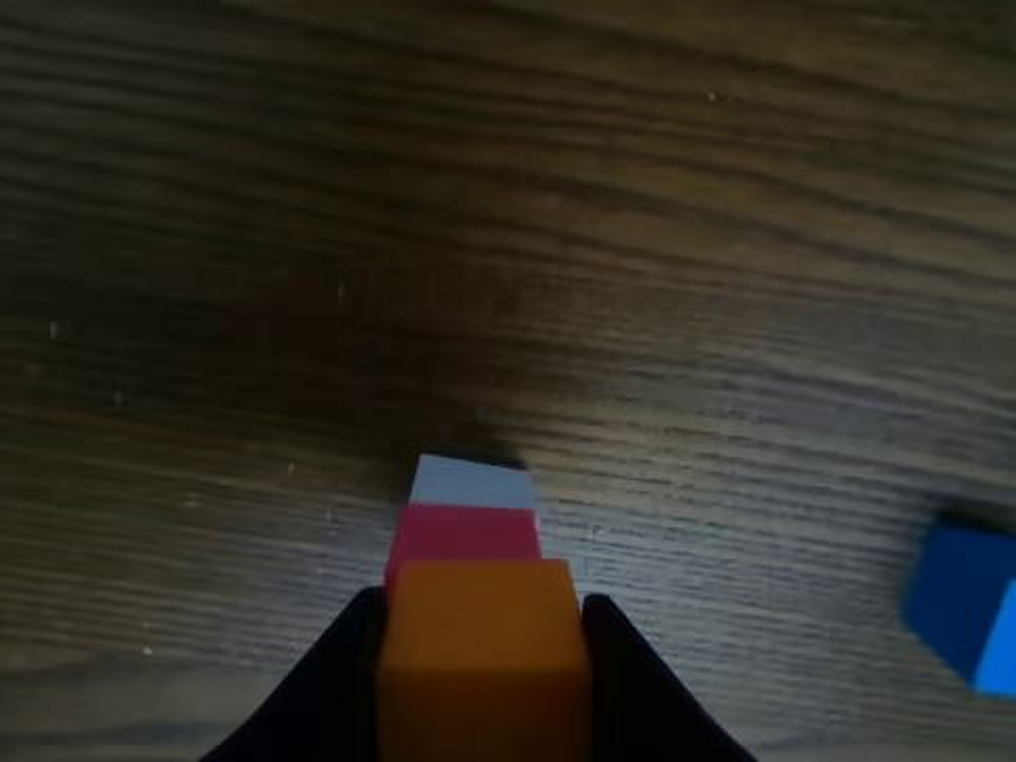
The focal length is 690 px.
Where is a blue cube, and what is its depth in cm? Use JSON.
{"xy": [1014, 614], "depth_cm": 13.8}
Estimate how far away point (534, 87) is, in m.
0.142
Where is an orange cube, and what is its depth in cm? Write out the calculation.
Pixel: (483, 663)
Opposite edges: (379, 661), (587, 661)
Span in the image = 587 − 379 = 208 px
Physical span ≈ 2.5 cm
Depth = focal length × physical span ÷ span in the image = 690 × 2.5 ÷ 208 = 8.3 cm
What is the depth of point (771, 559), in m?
0.163
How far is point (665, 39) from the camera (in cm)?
14.0
